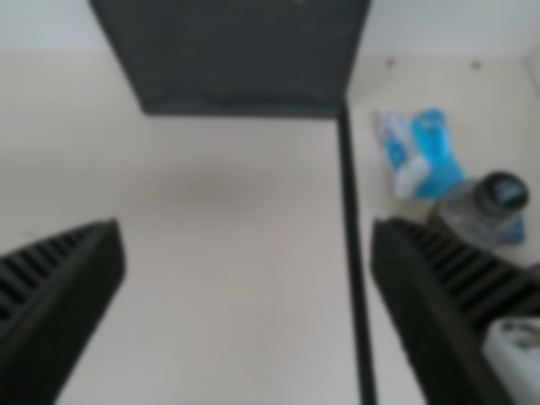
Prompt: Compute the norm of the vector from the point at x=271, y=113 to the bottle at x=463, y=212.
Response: 30.0 centimeters.

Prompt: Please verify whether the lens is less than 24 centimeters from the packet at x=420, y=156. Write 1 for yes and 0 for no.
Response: 0

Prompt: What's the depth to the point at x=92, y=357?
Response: 39.9 centimeters.

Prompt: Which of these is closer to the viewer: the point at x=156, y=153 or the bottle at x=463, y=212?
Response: The bottle at x=463, y=212.

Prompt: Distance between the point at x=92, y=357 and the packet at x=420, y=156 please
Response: 44.5 centimeters.

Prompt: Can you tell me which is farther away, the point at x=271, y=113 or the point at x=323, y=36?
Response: The point at x=271, y=113.

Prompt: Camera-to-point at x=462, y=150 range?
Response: 51.8 centimeters.

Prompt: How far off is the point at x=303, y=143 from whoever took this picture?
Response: 52.1 centimeters.

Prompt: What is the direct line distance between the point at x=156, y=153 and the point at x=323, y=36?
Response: 27.2 centimeters.

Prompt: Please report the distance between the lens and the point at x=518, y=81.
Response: 57.5 centimeters.

